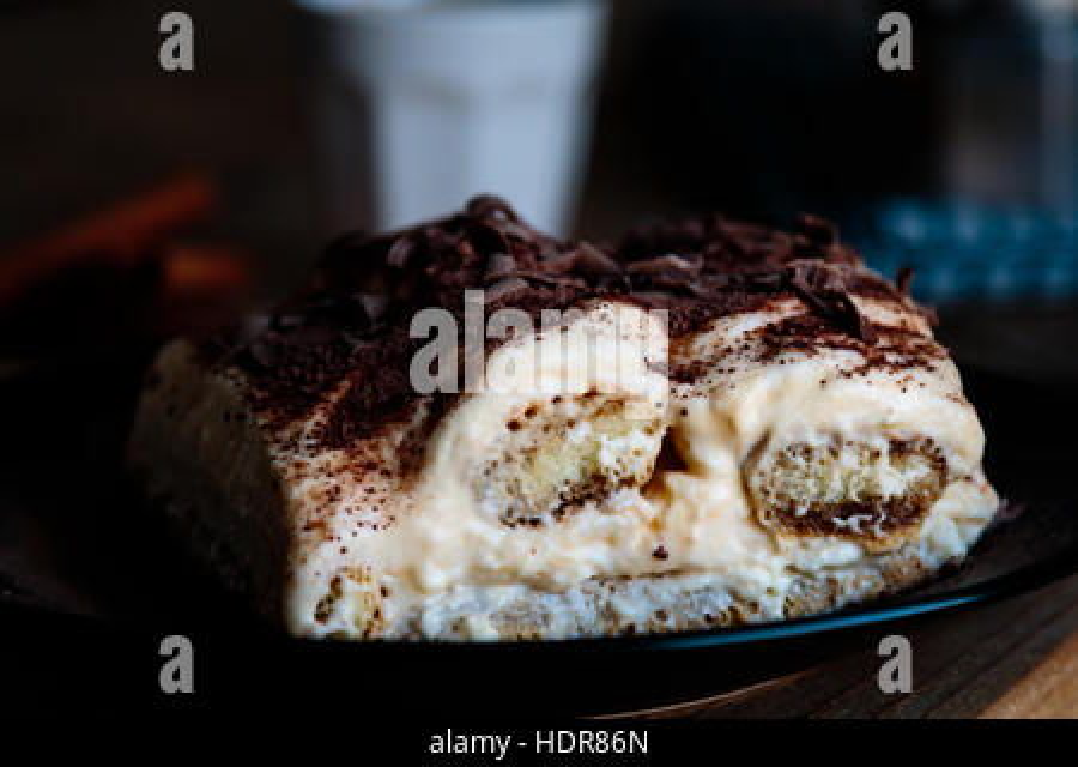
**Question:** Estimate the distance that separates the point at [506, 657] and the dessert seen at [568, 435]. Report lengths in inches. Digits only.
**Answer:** 1.4

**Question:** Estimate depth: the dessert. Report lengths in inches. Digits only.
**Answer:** 10.1

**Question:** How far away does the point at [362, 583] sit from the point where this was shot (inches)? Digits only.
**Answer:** 9.8

